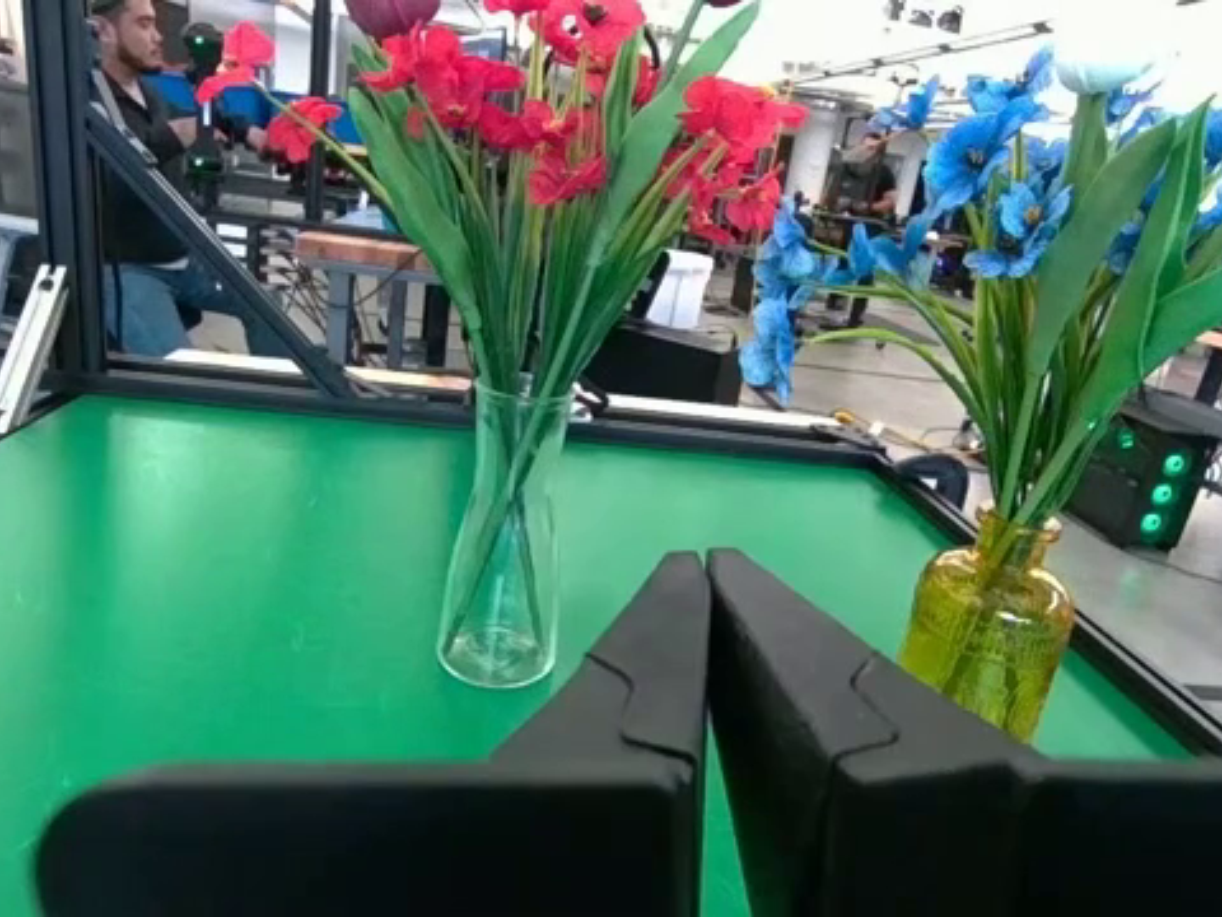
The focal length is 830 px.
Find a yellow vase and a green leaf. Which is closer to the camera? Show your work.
Yellow vase: at (994, 612), depth ≈ 35.6 cm
Green leaf: at (1101, 212), depth ≈ 28.0 cm
Compare the depths: 28.0 < 35.6
Closer to the camera: green leaf
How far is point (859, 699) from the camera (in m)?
0.066
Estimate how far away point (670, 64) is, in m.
0.326
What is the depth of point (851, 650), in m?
0.074
